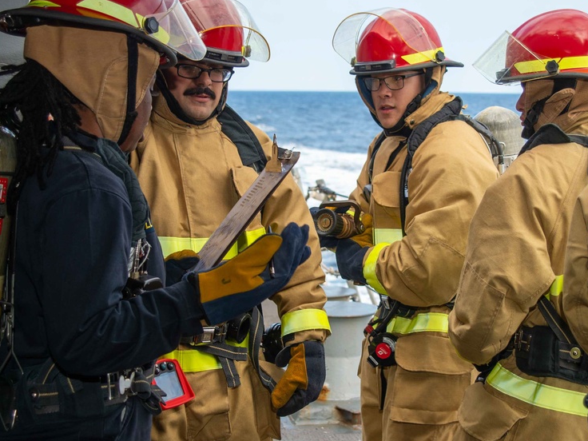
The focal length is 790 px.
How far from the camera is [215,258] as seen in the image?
2.63 metres

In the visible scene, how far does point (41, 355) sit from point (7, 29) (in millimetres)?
1047

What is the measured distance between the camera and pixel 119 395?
2.35m

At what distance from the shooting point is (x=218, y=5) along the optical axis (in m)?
3.61

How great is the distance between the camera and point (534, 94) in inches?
138

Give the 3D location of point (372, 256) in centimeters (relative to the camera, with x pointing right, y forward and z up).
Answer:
(40, 403, -18)

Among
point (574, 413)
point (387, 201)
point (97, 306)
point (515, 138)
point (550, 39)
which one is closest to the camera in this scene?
point (97, 306)

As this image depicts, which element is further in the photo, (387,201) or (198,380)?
(387,201)

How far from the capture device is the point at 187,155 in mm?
3476

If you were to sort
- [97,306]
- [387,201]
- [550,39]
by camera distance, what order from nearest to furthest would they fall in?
[97,306], [550,39], [387,201]

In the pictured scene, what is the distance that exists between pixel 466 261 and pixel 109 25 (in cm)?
158

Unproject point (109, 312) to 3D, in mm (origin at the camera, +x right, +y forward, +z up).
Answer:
(-487, 2110, -244)

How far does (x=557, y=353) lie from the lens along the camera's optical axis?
2863 millimetres

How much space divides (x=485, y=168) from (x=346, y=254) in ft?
3.01

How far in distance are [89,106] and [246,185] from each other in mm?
1152

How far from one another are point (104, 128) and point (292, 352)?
1.41 metres

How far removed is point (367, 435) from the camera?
4.24 m

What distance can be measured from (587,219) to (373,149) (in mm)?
2273

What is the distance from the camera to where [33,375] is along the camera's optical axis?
2.27 meters

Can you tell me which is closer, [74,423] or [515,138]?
[74,423]

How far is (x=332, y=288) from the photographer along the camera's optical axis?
6.98m

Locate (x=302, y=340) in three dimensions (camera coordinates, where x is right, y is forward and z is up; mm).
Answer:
(36, 3399, -514)

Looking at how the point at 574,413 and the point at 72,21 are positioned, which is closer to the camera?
the point at 72,21
